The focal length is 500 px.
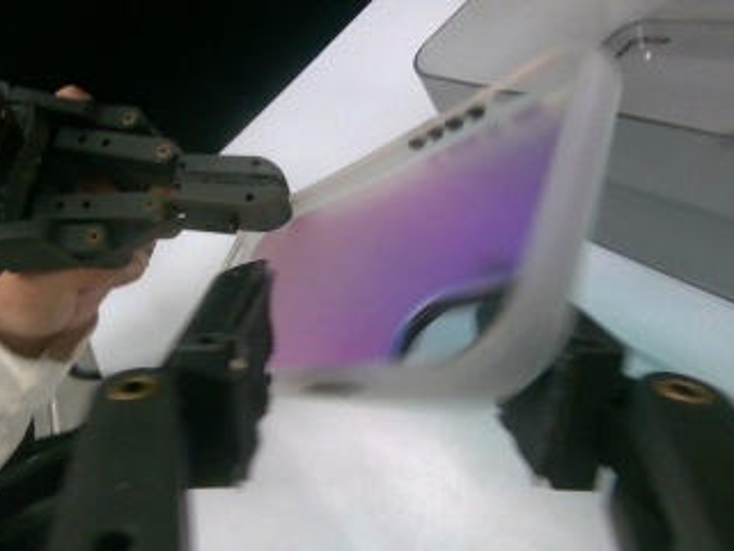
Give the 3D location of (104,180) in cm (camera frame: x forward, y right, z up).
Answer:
(18.3, -10.1, 3.7)

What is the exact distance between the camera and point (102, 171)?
7.11 inches

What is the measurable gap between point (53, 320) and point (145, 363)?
0.654 feet

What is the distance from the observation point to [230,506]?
11.14 inches

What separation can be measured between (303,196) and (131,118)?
72 mm

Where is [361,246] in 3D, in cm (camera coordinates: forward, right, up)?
(15.5, -0.2, 0.9)

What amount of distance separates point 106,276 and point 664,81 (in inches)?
12.76

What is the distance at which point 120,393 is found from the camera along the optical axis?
65 millimetres

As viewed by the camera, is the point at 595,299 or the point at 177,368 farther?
the point at 595,299

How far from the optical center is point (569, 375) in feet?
0.241

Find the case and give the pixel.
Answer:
(414, 251)

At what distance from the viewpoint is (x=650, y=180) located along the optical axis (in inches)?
7.78

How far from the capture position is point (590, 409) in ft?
0.248

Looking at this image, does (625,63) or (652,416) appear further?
(625,63)

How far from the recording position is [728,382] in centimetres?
20.9

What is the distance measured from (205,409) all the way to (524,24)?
308mm

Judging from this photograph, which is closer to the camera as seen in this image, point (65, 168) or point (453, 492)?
point (65, 168)

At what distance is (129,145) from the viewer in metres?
0.175
